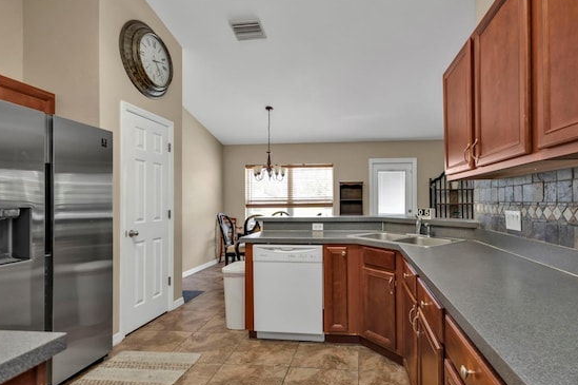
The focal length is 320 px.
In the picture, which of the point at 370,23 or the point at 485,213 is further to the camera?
the point at 370,23

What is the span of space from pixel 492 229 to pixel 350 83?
3.09 meters

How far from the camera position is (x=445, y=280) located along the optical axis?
47.8 inches

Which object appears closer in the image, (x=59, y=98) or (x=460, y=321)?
(x=460, y=321)

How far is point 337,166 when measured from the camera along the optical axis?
22.5ft

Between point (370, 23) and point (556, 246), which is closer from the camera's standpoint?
point (556, 246)

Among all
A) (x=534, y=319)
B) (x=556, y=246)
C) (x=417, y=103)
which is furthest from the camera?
(x=417, y=103)

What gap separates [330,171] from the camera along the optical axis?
22.7 feet

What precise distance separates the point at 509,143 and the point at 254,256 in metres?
2.02

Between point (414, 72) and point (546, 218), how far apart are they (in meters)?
3.21

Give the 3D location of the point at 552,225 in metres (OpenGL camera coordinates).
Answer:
(1.18, -0.15, -1.38)

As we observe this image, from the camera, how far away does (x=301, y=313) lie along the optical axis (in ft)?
8.63

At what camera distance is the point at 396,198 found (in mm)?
6640

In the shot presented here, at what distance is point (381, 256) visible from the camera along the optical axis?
7.55 feet

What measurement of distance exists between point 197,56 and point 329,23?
169 cm

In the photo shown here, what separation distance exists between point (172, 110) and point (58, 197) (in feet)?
6.05

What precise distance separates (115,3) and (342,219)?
109 inches

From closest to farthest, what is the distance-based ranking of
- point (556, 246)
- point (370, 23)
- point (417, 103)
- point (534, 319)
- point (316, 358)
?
point (534, 319), point (556, 246), point (316, 358), point (370, 23), point (417, 103)

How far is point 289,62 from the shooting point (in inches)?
160

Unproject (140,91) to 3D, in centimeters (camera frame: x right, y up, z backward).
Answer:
(-138, 95, -311)

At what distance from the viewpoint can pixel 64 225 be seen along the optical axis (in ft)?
6.97

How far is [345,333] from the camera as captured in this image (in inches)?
101

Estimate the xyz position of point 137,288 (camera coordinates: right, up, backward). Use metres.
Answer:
(-1.37, -0.87, -3.03)
